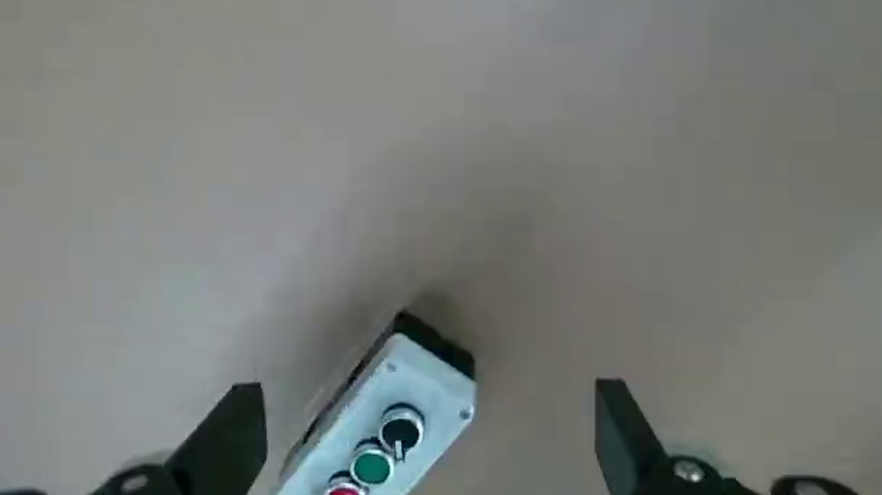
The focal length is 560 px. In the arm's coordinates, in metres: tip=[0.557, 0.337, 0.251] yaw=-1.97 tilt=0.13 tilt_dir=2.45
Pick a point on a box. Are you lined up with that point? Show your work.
Box: at (380, 432)
Spot straight below the gripper: (466, 184)
Gap right in the picture ≈ -0.053 m
Gap up in the picture ≈ -0.144 m
Picture right, in the arm's axes = (cos(yaw), sin(yaw)) = (cos(-1.97), sin(-1.97)) = (-0.389, -0.921)
Picture up, in the arm's axes = (-sin(yaw), cos(yaw)) = (0.921, -0.389)
Move = gap right × picture right + gap up × picture up = -0.053 × (-0.389, -0.921) + (-0.144) × (0.921, -0.389) = (-0.112, 0.105) m
Target = tip + move = (0.557, 0.337) + (-0.112, 0.105) = (0.445, 0.442) m
Distance to move = √((-0.112)² + 0.105²) = 0.154 m
Lined up (within 0.02 m)? 0.154 ≥ 0.02, so no
